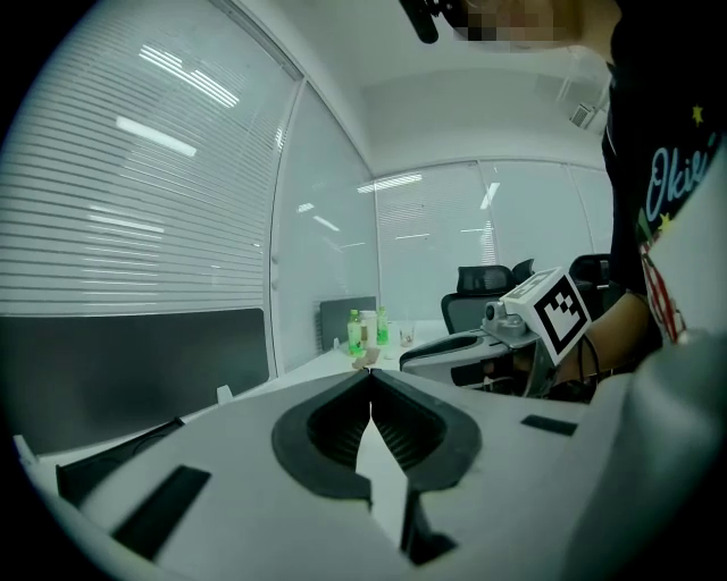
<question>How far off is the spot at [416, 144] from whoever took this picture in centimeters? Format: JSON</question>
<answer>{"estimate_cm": 159}</answer>
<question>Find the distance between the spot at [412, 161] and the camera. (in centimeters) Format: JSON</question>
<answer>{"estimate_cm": 161}</answer>
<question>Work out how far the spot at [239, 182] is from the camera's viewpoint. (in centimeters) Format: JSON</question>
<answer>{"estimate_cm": 43}</answer>
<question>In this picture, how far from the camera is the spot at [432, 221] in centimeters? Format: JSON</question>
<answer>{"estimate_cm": 159}</answer>
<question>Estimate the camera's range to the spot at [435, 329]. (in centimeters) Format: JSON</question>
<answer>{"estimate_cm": 119}</answer>
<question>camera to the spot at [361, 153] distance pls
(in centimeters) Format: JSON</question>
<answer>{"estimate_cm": 144}</answer>
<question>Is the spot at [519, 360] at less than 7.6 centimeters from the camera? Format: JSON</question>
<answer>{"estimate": false}</answer>
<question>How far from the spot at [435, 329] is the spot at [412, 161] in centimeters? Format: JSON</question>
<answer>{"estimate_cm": 175}</answer>
